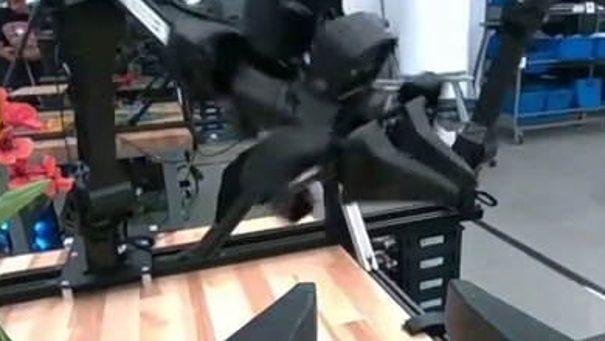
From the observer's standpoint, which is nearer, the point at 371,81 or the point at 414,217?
the point at 371,81

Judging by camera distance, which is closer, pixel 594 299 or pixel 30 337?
pixel 30 337

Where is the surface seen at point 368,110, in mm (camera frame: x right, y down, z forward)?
(49, -43, 367)

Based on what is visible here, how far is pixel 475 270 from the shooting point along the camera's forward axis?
2622mm

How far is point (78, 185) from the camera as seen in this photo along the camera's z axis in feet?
2.245

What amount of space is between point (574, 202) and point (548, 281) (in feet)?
4.219

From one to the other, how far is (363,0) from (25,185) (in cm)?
478.9

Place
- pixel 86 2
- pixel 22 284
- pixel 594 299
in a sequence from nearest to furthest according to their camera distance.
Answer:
pixel 86 2
pixel 22 284
pixel 594 299

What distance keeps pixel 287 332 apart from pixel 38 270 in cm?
81.6

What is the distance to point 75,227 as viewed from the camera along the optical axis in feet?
2.355

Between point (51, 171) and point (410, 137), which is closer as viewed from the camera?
point (410, 137)

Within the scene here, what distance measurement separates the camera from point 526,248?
9.155 ft

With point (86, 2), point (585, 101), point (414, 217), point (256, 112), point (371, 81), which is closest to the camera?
point (371, 81)

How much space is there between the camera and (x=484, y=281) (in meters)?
2.500

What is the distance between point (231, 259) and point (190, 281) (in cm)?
7.7

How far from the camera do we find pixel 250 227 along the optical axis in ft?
2.973

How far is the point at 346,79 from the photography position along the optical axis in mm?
356

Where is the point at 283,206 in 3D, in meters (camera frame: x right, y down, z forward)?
(-0.012, 0.024, 0.327)

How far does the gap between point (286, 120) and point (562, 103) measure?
17.663 feet

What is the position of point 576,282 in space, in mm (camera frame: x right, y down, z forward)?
(1394, 569, 2408)

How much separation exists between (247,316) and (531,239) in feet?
8.891

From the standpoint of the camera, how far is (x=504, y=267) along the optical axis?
2.636 metres

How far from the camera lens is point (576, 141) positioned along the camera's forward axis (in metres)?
5.054
